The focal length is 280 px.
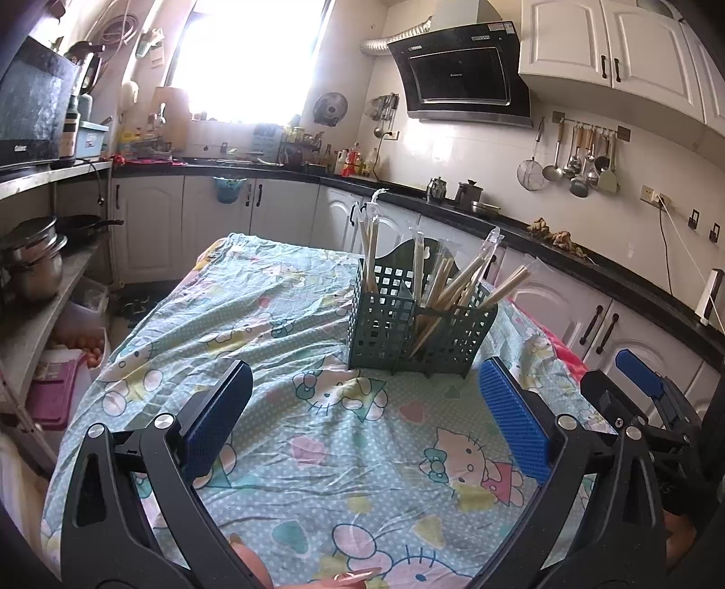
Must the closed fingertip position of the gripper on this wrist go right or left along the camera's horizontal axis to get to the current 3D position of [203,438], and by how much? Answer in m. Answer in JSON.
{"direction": "left", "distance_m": 0.048}

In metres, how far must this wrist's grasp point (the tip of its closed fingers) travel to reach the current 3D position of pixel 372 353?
0.210

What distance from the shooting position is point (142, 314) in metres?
1.080

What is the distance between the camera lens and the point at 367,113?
2.023 metres

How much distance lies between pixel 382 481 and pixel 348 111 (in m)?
2.447

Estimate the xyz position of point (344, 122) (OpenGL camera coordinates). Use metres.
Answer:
(-0.145, 1.384, -2.027)

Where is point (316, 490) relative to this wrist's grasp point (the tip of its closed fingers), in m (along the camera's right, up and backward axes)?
(-0.037, -0.126, -0.049)

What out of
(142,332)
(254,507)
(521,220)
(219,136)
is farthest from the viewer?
(219,136)

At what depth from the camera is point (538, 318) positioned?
736 mm

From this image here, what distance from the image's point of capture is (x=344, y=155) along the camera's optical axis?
1922 mm

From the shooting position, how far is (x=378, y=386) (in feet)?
1.033

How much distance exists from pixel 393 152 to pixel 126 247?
6.093 feet

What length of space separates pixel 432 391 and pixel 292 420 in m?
0.174

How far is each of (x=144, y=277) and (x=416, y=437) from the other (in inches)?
62.36

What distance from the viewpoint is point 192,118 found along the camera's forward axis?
140.1cm

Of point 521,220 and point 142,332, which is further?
point 521,220

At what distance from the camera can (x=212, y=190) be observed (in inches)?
49.53

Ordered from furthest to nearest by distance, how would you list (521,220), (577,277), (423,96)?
(423,96) → (521,220) → (577,277)

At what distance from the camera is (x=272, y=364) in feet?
1.020

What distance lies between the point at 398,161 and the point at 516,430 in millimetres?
2030

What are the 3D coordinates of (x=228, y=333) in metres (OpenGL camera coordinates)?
(-0.176, -0.059, -0.335)

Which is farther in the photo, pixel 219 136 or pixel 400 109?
pixel 400 109

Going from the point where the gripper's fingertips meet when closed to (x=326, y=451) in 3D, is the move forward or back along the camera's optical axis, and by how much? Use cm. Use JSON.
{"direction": "forward", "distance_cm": 8.7}

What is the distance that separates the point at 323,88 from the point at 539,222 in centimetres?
188.3

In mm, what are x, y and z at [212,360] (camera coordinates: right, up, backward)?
(-173, -83, -283)

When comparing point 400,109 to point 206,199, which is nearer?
point 206,199

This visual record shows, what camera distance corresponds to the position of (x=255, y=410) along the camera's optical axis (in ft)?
0.761
